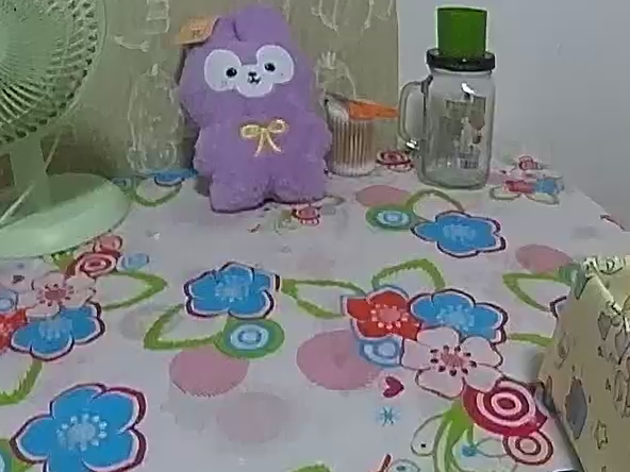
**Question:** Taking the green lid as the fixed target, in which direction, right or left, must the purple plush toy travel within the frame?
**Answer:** Right.

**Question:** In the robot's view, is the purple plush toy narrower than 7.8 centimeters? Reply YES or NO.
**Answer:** NO.

